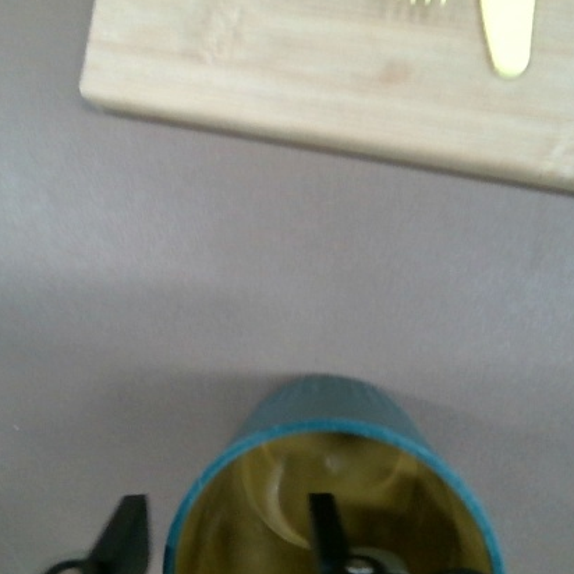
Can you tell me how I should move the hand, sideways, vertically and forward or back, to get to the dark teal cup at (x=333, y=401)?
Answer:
Right: 1.3 in / up: 1.3 in / forward: 0.4 in
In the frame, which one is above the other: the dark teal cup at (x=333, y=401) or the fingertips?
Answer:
The dark teal cup at (x=333, y=401)
